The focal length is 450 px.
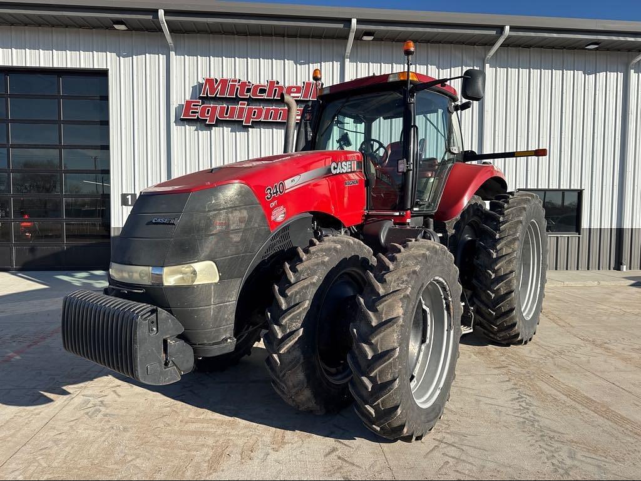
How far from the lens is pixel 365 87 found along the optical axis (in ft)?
13.2

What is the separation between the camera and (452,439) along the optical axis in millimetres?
2803

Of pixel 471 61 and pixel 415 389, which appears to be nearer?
pixel 415 389

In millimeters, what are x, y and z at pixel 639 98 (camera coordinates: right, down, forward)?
(7163, -3191, 10125)

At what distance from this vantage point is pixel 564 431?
2.90 metres

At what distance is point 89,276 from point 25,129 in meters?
3.63

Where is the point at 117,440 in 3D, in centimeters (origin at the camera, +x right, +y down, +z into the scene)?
(-127, 125, 283)

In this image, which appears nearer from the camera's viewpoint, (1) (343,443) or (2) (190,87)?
(1) (343,443)

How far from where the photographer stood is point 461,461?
8.38 feet

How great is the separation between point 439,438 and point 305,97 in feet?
26.7

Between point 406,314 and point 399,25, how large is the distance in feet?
26.6

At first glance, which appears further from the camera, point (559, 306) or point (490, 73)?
point (490, 73)

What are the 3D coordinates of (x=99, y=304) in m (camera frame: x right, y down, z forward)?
(-1.30, 0.38, 2.64)

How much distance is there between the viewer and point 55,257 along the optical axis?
32.3 ft

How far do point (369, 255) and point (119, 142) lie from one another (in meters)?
7.98

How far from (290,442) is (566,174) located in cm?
963

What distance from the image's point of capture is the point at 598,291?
26.2 ft

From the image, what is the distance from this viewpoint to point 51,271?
9789 millimetres

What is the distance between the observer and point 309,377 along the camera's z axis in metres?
2.79

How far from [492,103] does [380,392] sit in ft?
29.5

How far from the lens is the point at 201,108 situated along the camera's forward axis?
938 centimetres

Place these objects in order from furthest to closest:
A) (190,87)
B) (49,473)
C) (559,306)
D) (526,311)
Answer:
(190,87)
(559,306)
(526,311)
(49,473)

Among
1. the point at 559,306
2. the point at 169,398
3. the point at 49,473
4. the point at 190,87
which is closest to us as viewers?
the point at 49,473
